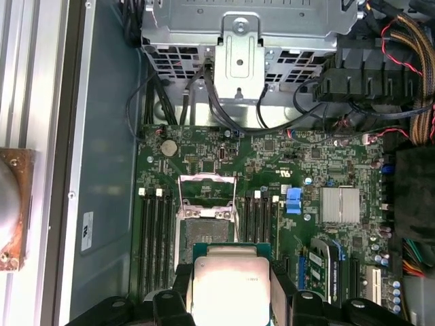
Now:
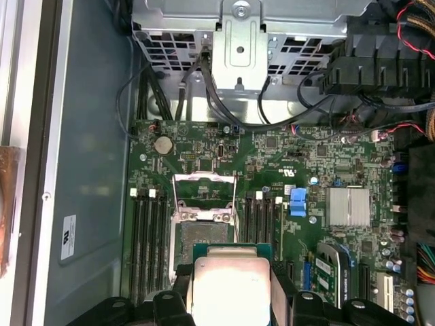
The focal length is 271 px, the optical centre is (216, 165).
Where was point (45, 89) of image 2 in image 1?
[70, 102]
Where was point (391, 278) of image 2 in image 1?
[379, 270]
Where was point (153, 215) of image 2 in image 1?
[159, 213]
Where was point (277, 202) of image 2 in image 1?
[274, 200]
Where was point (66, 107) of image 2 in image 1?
[87, 117]
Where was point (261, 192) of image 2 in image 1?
[259, 191]
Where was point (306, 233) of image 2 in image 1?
[301, 229]
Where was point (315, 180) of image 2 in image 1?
[310, 180]
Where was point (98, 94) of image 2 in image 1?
[111, 103]
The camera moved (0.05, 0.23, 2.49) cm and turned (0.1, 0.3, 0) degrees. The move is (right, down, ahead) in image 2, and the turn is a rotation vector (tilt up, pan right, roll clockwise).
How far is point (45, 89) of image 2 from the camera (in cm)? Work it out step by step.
Match in image 1: (70, 102)
Lens distortion: small
Corrected for the turn = (70, 102) rotated by (-0.1, -0.3, 0) degrees = (68, 102)
Shift in x = 68 − 45 = 23 px
Pixels from centre = 68 − 216 = -148 px
Depth = (focal length × move right − pixels from centre × move ahead) ÷ shift = (271 × 0.05 − (-148) × 2.49) ÷ 23 = (13.55 − (-368.52)) ÷ 23 = 382.07 ÷ 23 = 16.6 cm
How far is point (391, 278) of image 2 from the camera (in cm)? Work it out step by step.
Match in image 1: (379, 270)
Lens distortion: small
Corrected for the turn = (379, 270) rotated by (-0.1, -0.3, 0) degrees = (377, 270)
Shift in x = 377 − 391 = -14 px
Pixels from centre = 377 − 216 = 161 px
Depth = (focal length × move right − pixels from centre × move ahead) ÷ shift = (271 × 0.05 − 161 × 2.49) ÷ (-14) = (13.55 − 400.89) ÷ (-14) = -387.34 ÷ (-14) = 27.7 cm
